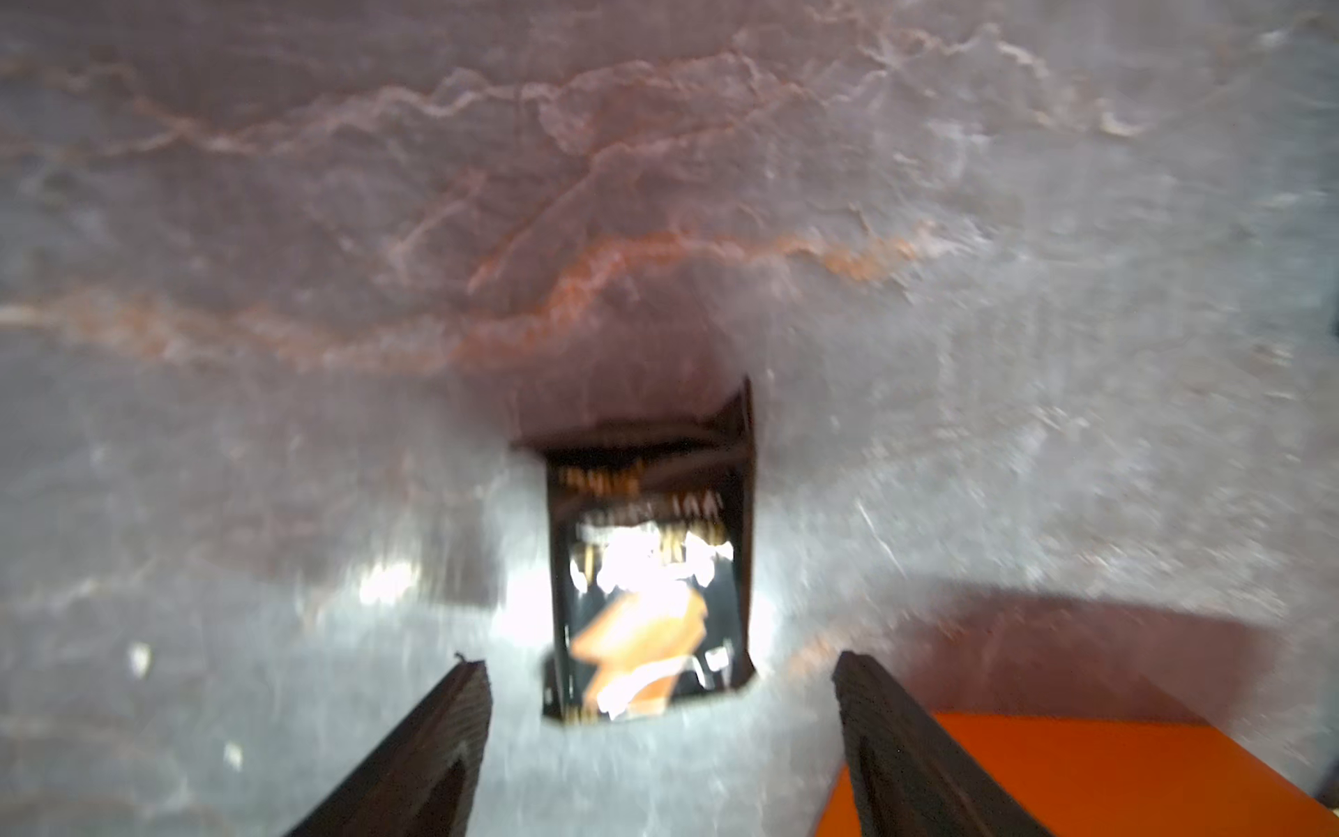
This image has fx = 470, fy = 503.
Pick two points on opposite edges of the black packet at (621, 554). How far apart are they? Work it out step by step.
True size ≈ 4.1 cm
Edge pixels: (550, 560), (751, 544)
Apparent size = sqrt((751 - 550)^2 + (560 - 544)^2) = 202 px
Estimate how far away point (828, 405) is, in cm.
11.2
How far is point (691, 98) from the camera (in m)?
0.088
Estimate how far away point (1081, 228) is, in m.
0.112
